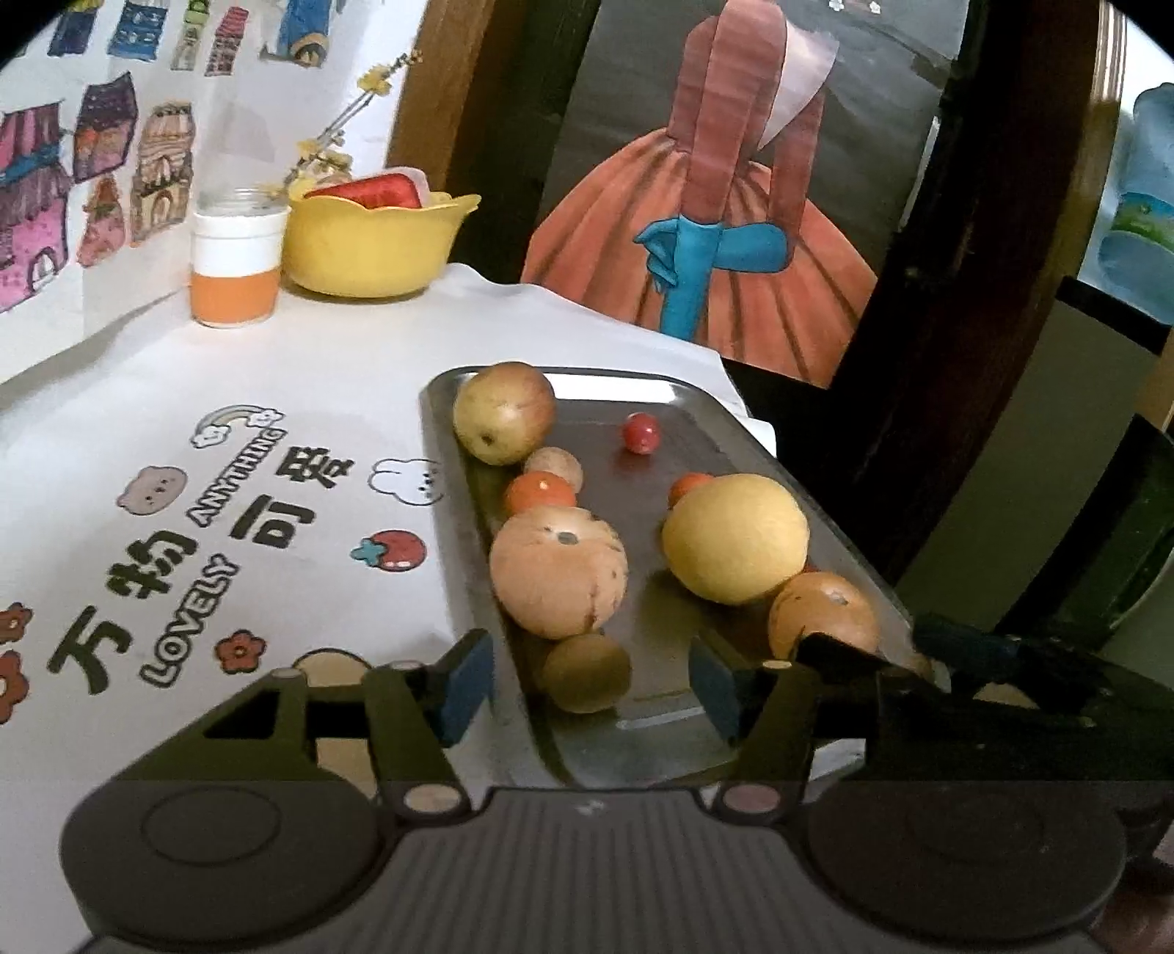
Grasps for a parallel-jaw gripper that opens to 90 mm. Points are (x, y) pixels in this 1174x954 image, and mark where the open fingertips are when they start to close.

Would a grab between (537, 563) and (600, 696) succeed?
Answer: No

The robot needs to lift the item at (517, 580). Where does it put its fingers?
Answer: [[485, 647], [633, 602]]

